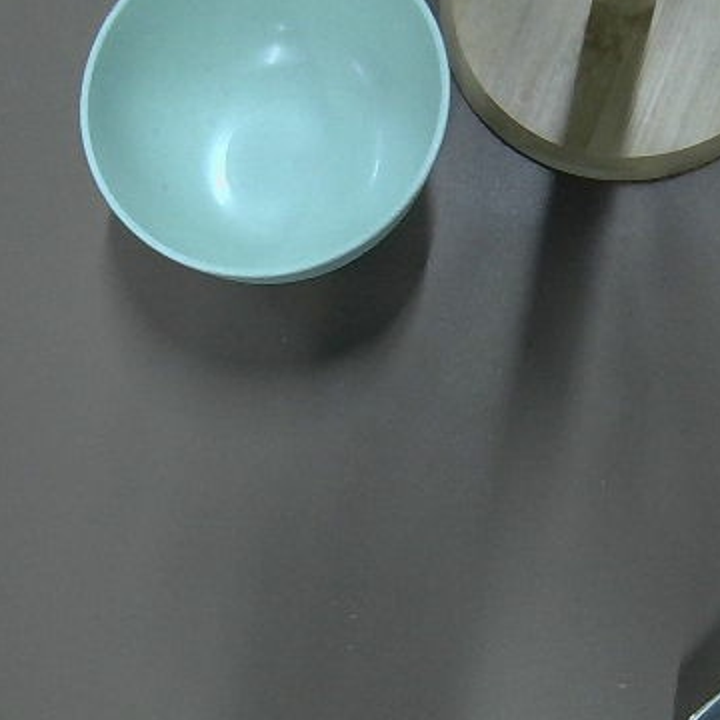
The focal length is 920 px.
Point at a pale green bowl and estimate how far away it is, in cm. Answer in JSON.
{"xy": [267, 119], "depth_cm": 37.9}
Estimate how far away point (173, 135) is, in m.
0.37
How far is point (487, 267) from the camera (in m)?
0.37
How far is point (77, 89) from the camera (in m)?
0.40
